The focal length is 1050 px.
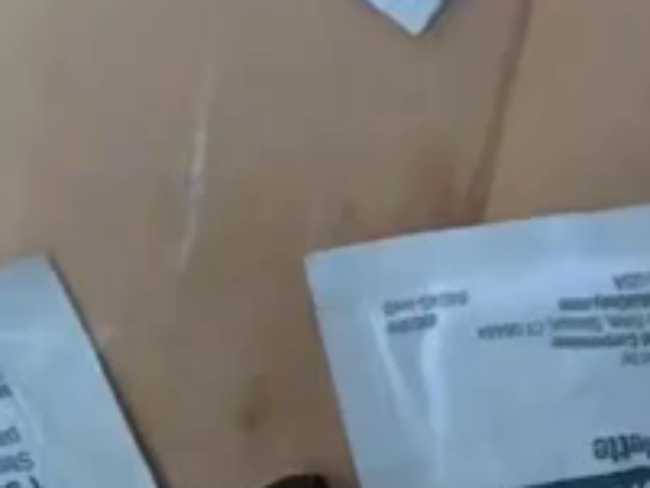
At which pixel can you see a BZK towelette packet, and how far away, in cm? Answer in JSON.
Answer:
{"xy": [599, 466], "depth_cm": 9.9}

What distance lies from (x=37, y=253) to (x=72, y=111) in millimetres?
14

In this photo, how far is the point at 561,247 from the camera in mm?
96

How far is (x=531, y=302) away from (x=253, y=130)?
1.18 inches

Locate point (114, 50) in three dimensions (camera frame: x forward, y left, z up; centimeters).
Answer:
(10.4, 1.8, 1.7)

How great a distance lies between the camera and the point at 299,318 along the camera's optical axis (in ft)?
0.345

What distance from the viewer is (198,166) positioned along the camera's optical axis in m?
0.104

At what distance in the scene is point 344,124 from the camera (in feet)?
0.328

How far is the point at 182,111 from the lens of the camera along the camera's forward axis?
0.340 ft

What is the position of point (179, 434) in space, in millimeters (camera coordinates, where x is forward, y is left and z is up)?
(111, 14, -19)

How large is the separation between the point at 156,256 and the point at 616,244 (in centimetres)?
4.4

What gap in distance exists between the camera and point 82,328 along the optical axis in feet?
0.363

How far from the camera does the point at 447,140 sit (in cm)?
9.8

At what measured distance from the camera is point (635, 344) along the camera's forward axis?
3.75 inches

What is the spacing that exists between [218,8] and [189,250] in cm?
2.3
